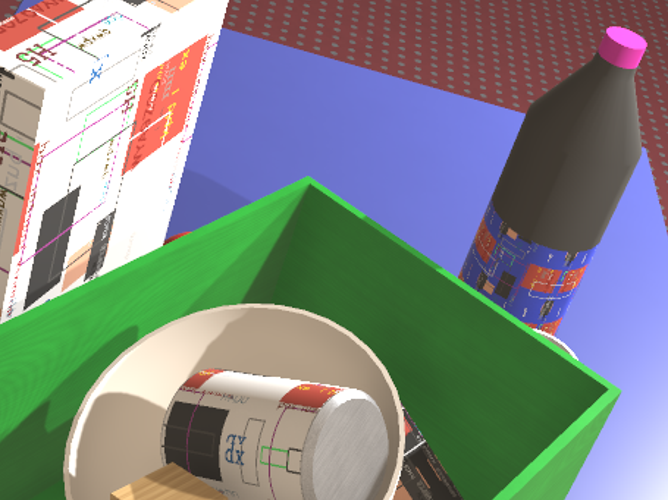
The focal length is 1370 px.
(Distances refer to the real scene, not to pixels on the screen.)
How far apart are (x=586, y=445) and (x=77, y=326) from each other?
0.32 m

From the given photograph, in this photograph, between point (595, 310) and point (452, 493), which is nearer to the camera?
point (452, 493)

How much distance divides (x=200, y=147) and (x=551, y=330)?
0.39 metres

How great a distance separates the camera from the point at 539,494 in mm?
820

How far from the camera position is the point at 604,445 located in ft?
3.54

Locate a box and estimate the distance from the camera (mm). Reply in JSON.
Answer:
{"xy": [65, 142], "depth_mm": 750}

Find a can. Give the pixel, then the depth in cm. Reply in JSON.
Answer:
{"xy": [279, 445], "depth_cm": 72.3}

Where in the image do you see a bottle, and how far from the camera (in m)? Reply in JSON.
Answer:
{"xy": [560, 188], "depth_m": 0.962}

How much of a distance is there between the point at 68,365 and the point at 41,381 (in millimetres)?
20

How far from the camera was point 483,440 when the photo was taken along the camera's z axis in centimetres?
92.7

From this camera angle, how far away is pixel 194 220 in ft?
3.82

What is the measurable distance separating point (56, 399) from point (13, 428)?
0.03 m

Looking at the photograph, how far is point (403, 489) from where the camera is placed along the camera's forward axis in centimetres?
87.8

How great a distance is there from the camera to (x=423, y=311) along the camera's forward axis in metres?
0.92

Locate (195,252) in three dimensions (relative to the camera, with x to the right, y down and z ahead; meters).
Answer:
(-0.086, 0.002, 0.868)

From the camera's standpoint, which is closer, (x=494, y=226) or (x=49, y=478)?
(x=49, y=478)

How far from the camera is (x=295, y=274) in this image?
980 mm

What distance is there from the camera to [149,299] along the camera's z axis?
0.85 metres

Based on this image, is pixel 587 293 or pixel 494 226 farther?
pixel 587 293

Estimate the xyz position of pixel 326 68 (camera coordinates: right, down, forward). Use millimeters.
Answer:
(-8, -192, 1443)
